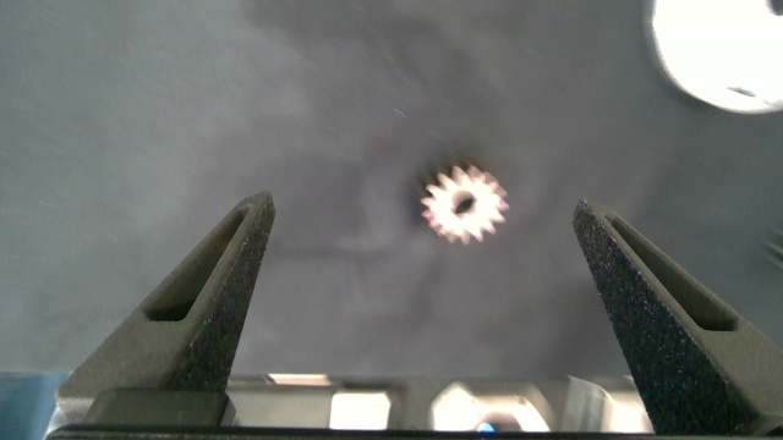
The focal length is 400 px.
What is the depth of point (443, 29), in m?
0.187
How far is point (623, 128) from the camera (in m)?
0.227
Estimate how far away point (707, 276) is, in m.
0.302
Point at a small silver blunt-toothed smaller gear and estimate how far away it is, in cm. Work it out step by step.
Pixel: (466, 205)
Opposite edges: (437, 232), (492, 177)
Size in the image = sqrt((492 - 437)**2 + (232 - 177)**2) = 78 px
Real size ~ 4.2 cm
Distance = focal length * real size / size in the image = 400 * 4.2 / 78 = 21.5 cm
